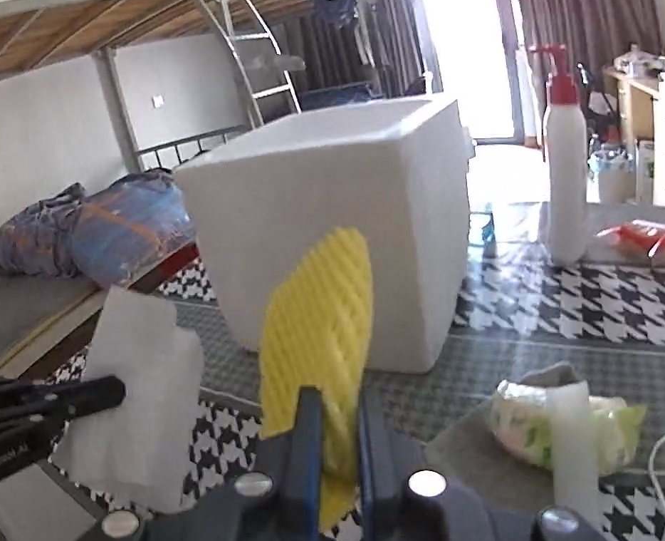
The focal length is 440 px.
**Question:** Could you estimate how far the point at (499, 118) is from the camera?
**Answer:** 139.4 in from the camera.

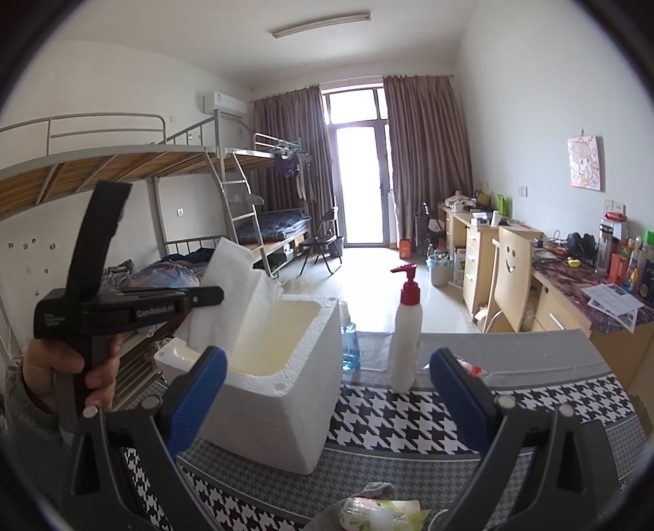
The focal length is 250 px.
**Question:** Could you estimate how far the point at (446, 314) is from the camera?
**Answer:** 76.4 in from the camera.

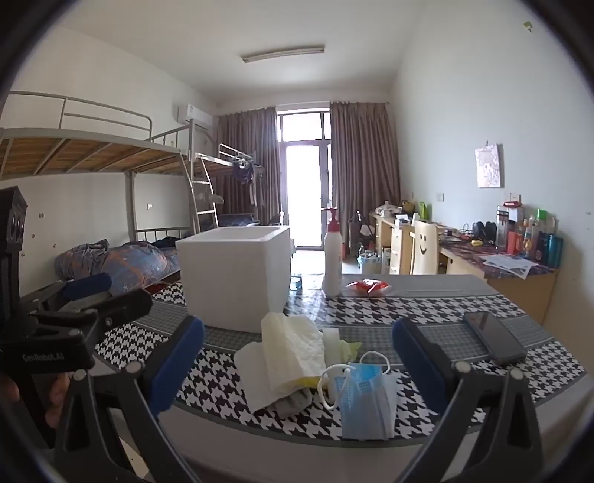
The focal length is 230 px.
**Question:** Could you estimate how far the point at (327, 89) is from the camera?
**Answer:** 132.6 in from the camera.

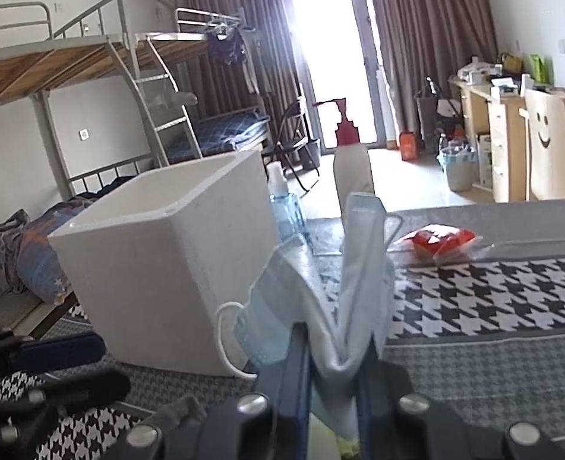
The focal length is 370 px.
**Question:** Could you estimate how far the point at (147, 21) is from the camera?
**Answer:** 128.2 in from the camera.

